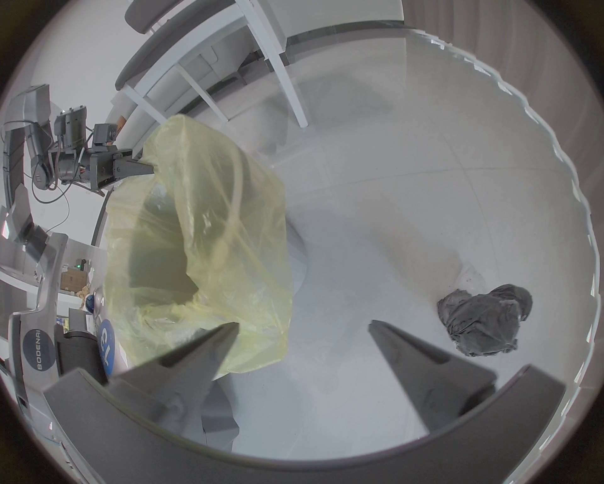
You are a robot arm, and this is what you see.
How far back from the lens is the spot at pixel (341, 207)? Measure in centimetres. ~33.7 centimetres
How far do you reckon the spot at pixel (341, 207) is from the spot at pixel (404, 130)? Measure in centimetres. ~28.9 centimetres
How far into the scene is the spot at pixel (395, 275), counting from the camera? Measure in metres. ~0.266 metres
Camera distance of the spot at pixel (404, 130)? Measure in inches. ~13.1 inches
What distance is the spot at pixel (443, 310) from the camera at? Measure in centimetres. ~19.8 centimetres
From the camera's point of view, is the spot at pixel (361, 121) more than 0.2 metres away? yes
